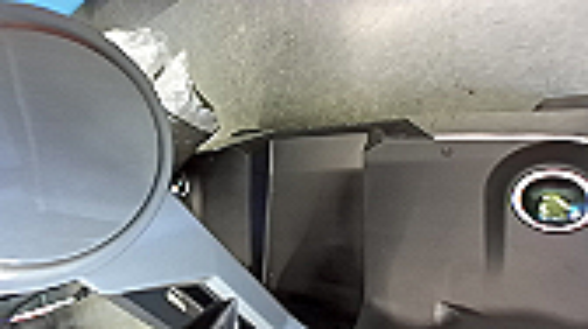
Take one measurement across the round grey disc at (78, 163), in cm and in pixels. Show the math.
Actual size ≈ 12.1 cm
Edge pixels: (78, 43), (78, 253)
Apparent size = 253 − 43 = 210 px
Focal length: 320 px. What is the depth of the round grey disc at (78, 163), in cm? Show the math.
Depth = focal length × actual size ÷ apparent size = 320 × 12.1 ÷ 210 = 18.4 cm
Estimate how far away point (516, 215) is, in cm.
27.6
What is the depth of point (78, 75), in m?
0.18
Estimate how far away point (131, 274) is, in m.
0.23
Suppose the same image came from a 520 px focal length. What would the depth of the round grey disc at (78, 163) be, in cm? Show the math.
Depth = focal length × actual size ÷ apparent size = 520 × 12.1 ÷ 210 = 30.0 cm
